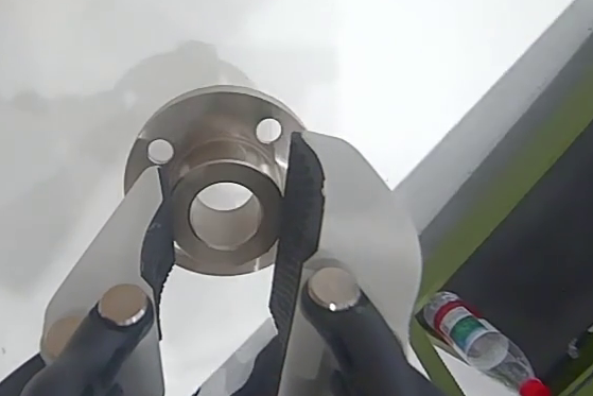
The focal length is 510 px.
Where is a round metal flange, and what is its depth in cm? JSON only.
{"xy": [222, 141], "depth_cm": 13.2}
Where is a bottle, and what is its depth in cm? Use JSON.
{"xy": [448, 316], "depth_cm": 74.5}
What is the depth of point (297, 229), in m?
0.113
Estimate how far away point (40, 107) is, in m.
0.176
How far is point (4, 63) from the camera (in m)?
0.170
